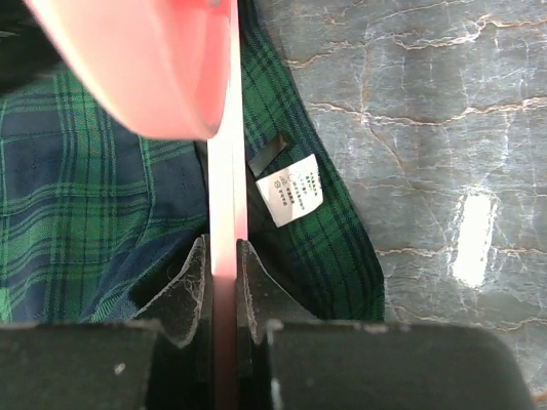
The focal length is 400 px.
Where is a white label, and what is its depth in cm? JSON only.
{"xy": [291, 193], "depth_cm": 23.0}
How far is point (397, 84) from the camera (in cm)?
21.0
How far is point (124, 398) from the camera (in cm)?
3.0
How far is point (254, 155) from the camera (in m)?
0.236
